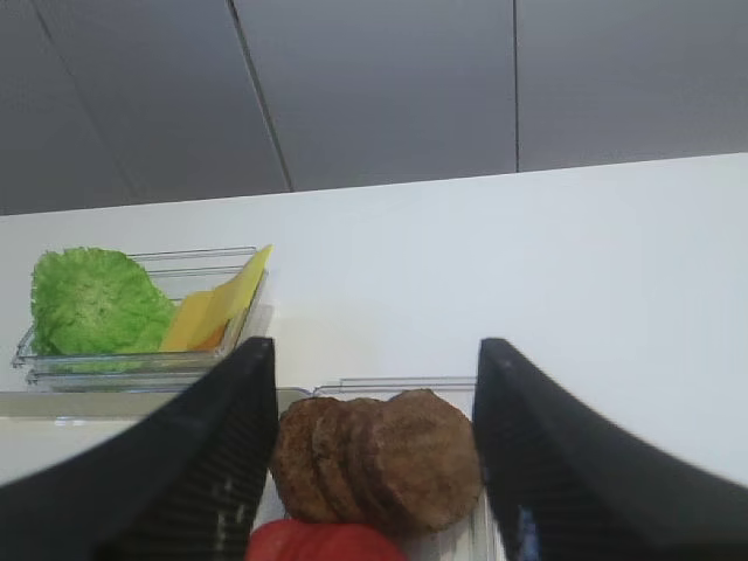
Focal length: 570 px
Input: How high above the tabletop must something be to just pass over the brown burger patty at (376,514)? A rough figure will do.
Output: Its top is 0.06 meters up.
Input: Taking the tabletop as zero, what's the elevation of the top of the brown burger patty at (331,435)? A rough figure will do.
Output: It reaches 0.07 meters.
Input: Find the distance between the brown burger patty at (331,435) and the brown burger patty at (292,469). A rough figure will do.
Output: Estimated: 0.03 meters.
